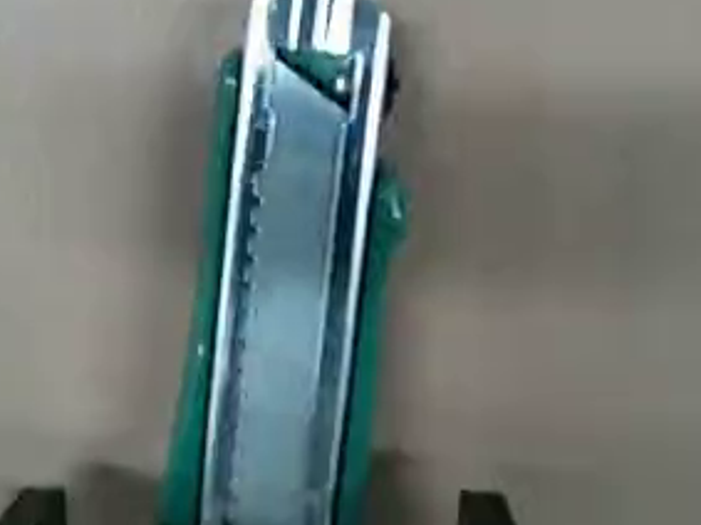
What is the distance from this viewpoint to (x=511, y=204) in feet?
0.515

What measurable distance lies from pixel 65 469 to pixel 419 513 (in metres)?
0.061

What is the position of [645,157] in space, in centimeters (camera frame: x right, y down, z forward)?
(4.8, -1.7, 15.6)

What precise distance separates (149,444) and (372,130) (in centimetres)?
6.7

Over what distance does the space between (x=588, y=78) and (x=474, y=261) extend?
35mm

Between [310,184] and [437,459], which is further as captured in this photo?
[437,459]

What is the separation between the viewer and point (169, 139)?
0.153 meters

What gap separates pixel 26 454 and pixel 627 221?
0.353 feet

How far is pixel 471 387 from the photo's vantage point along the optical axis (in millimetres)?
163

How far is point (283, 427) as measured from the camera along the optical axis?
0.475 ft

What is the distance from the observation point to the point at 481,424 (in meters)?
0.164

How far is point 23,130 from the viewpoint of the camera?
0.152m

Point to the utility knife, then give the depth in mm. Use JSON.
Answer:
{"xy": [281, 350], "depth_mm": 143}

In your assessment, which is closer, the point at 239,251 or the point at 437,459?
the point at 239,251

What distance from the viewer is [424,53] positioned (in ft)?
0.499

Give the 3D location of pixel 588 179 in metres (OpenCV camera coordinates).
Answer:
(0.038, -0.014, 0.157)

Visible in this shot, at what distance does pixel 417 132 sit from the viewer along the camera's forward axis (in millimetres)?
154
